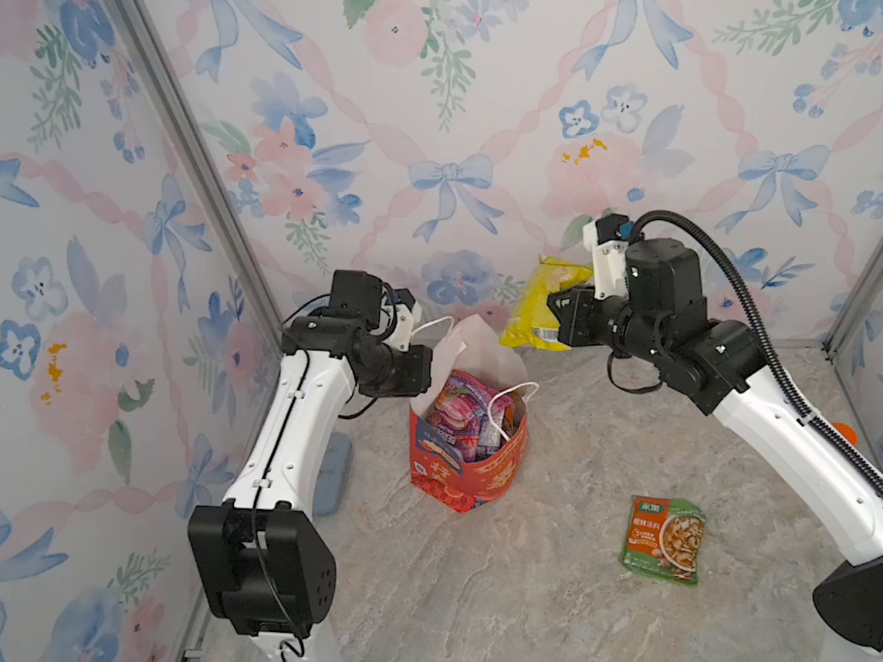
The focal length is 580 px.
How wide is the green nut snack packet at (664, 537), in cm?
12.4
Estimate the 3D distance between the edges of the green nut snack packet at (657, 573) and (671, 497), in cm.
13.3
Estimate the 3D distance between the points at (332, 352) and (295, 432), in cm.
10.0
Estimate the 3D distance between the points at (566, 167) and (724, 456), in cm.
58.1
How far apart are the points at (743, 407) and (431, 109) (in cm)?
69.2
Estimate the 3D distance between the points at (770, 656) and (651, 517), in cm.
26.3
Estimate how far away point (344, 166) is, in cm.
97.2
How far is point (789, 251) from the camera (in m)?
1.101
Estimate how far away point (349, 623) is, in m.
0.865
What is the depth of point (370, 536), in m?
0.955
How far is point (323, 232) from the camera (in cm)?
106.3
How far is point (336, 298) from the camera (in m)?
0.666
